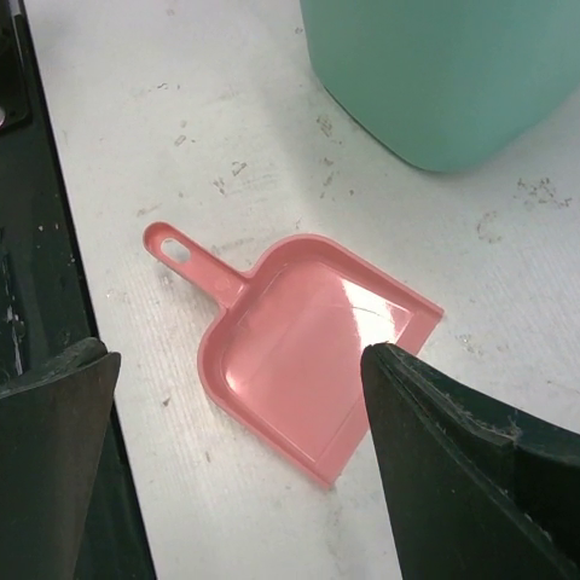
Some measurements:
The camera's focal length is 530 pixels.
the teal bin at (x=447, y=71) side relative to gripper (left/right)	right
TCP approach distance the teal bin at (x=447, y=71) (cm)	19.1
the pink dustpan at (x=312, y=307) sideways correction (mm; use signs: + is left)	-52
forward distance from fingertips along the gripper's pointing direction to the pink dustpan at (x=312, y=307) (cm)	15.5
